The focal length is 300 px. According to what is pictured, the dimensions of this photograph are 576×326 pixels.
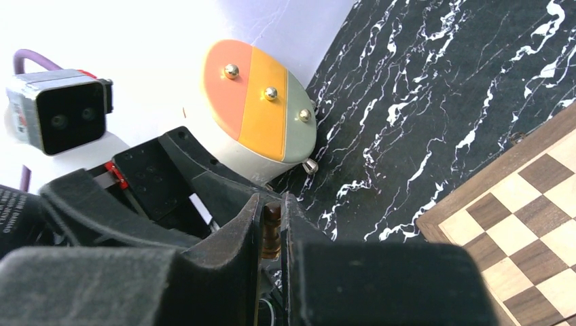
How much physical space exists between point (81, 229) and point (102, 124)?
0.263 ft

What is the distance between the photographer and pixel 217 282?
1.98 inches

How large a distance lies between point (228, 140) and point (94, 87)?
238 millimetres

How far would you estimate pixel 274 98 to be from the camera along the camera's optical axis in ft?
1.620

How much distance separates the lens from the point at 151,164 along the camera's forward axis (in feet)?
0.661

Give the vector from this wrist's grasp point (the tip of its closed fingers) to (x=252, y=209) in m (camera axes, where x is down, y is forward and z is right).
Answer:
(0.000, -0.029, -0.007)

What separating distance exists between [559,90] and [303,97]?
367mm

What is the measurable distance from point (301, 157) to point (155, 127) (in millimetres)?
318

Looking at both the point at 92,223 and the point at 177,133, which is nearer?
the point at 92,223

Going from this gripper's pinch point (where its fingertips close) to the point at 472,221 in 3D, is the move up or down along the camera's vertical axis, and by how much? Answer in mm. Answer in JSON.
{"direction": "down", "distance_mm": 42}

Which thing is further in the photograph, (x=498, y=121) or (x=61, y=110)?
(x=498, y=121)

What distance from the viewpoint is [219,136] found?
41.4cm

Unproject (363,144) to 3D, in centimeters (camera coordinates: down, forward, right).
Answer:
(-3.6, 49.0, 12.5)

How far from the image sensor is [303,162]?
0.515 m

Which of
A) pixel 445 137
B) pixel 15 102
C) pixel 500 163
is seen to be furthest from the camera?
pixel 445 137

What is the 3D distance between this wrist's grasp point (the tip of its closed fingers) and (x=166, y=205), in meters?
0.090

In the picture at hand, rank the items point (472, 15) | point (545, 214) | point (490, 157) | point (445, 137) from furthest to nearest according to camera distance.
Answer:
1. point (472, 15)
2. point (445, 137)
3. point (490, 157)
4. point (545, 214)

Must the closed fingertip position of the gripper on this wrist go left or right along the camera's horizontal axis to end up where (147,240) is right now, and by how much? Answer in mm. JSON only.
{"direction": "left", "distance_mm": 62}

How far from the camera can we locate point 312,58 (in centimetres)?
68.5

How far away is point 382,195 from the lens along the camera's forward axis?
1.411ft

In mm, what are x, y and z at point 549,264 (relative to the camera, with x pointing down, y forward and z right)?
(87, 256, 229)

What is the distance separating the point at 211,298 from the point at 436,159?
40.1cm

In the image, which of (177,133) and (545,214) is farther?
(545,214)

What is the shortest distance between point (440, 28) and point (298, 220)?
0.490m

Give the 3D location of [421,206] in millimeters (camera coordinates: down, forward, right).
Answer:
(53, 382, 173)

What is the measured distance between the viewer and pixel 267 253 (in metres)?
0.153

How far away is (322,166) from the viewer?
1.773ft
